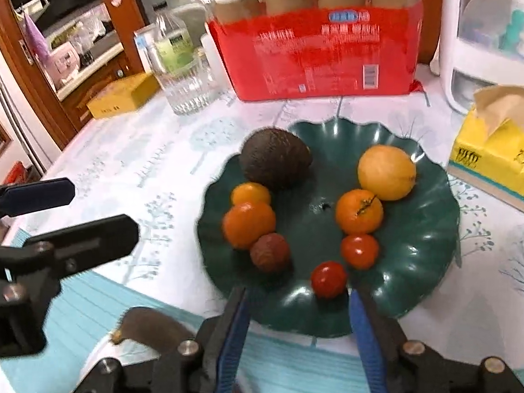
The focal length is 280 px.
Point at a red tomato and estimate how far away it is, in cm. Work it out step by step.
Location: (330, 276)
Edge pixels: (312, 288), (345, 271)
Apparent size = sqrt((345 - 312)**2 + (288 - 271)**2) = 37 px
True size ~ 2.8 cm
Distance = focal length * true size / apparent size = 280 * 2.8 / 37 = 21.2 cm
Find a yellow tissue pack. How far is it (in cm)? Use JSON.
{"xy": [512, 134], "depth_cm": 21.6}
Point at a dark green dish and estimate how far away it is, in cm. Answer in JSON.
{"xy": [417, 234], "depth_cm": 23.2}
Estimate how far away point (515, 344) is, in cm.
16.7
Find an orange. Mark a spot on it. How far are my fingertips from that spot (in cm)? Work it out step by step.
Where the fingertips would meet: pixel (302, 297), depth ~ 12.9 cm
Orange: pixel (358, 213), depth ~ 22.0 cm
Forward = object depth - fingertip depth = 22.0 - 12.9 = 9.1 cm
Right of the fingertips ~ 4.5 cm
Down from the fingertips ~ -4.1 cm
Straight-line distance = sqrt(forward**2 + right**2 + down**2) = sqrt(9.1**2 + 4.5**2 + (-4.1)**2) = 10.9 cm
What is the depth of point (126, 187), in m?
0.352
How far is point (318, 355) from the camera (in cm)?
19.8
